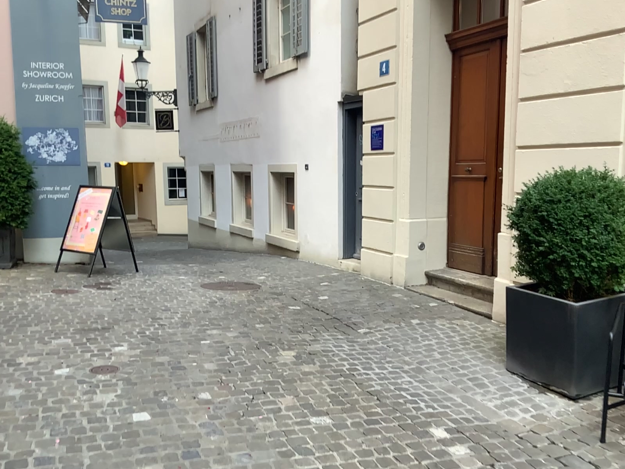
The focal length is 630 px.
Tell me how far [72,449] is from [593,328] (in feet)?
9.78

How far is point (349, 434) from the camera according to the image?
10.4ft

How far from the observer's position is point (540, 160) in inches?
192

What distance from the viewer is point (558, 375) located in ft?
12.9

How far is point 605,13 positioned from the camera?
170 inches

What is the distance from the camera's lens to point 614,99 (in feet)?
14.1

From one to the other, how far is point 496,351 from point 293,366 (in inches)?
63.1

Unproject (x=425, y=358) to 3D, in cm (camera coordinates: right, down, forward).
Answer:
(81, 89, 448)

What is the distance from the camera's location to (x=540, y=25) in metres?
4.85

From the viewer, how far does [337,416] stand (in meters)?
3.38

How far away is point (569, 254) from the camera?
382 centimetres

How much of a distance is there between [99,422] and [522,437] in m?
2.19

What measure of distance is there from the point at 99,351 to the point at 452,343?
8.54ft

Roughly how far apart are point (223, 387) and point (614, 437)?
2.19 meters

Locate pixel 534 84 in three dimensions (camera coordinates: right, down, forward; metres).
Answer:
(1.73, -1.17, 4.90)

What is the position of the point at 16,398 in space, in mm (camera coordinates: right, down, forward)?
(-1569, 874, 3328)

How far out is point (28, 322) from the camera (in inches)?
189
